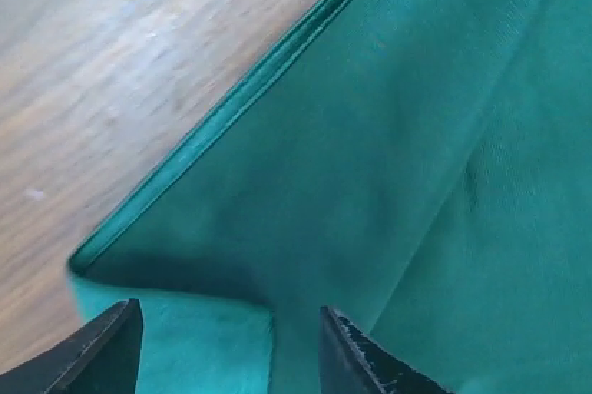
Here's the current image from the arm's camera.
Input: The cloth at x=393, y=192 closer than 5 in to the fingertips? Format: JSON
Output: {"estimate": true}
